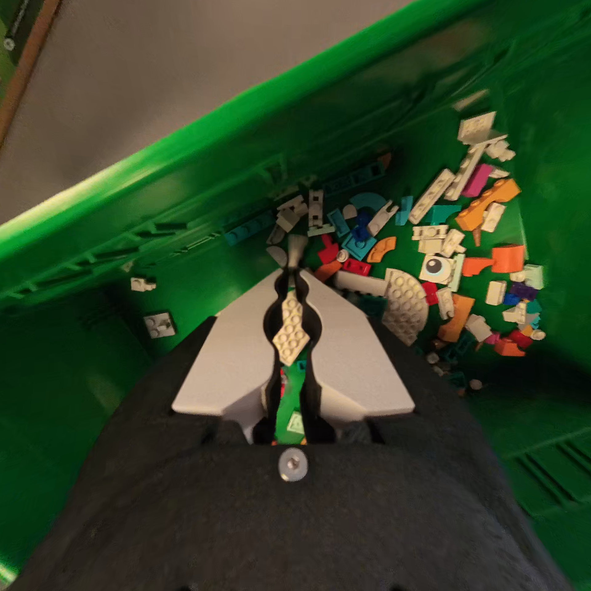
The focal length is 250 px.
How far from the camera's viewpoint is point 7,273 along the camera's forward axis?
0.215 ft

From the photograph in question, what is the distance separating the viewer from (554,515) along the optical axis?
12.3cm

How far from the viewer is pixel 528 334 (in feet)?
0.575

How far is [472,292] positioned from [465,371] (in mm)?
62

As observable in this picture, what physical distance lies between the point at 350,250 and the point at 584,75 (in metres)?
0.116

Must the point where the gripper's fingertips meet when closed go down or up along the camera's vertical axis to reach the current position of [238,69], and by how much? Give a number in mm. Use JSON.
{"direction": "up", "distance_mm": 103}

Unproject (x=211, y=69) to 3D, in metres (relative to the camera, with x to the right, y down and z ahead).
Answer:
(-0.044, -0.118, 0.129)

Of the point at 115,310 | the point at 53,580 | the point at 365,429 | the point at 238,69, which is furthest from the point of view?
the point at 115,310

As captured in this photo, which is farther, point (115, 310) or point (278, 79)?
point (115, 310)

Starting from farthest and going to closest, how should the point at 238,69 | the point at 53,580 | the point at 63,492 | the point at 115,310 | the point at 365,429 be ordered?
the point at 115,310, the point at 238,69, the point at 63,492, the point at 365,429, the point at 53,580

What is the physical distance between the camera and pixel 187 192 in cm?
6.7

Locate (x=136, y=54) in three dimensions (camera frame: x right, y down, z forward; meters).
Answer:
(-0.081, -0.122, 0.126)

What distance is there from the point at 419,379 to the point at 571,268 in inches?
5.61

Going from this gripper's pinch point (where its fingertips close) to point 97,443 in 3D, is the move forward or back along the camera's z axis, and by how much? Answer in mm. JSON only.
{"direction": "back", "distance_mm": 95}

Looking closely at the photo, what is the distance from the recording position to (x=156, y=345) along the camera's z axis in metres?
0.171

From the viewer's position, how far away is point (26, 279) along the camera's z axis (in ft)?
0.251

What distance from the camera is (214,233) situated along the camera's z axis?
14.5 centimetres

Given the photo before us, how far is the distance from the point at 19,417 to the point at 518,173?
0.274m

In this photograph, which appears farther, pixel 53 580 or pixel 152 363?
pixel 152 363

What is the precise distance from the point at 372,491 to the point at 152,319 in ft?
0.523

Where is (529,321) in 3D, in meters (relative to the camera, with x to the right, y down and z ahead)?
(0.162, 0.018, 0.172)

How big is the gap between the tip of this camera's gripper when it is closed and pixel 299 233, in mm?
23

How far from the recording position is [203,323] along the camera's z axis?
9.4 cm

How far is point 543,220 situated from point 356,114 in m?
0.145

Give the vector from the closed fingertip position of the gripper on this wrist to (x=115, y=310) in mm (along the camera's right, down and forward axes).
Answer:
(-118, 25, 10)

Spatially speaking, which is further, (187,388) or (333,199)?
(333,199)

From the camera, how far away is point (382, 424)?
6.1 centimetres
